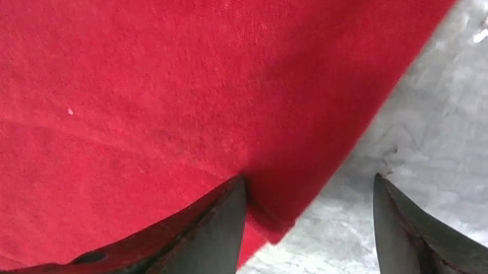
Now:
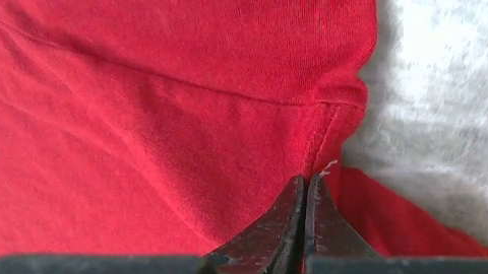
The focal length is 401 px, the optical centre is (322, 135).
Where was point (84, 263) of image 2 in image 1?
on the gripper
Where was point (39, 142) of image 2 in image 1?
out of view
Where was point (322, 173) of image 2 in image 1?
moved
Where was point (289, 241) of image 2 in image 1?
on the gripper
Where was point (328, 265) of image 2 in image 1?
on the gripper
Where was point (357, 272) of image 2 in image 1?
on the gripper
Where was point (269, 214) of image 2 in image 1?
on the gripper
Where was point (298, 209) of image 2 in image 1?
on the gripper
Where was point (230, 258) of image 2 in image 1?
on the gripper
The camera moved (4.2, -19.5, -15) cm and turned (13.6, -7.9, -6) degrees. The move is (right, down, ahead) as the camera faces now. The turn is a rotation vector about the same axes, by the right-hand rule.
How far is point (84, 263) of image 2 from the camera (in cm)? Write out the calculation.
Same point in image 1: it moves with the camera, so can't triangulate
Depth ≈ 3.4 cm
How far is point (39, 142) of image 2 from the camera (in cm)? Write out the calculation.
Same point in image 1: out of view, so can't triangulate
Depth ≈ 22.4 cm
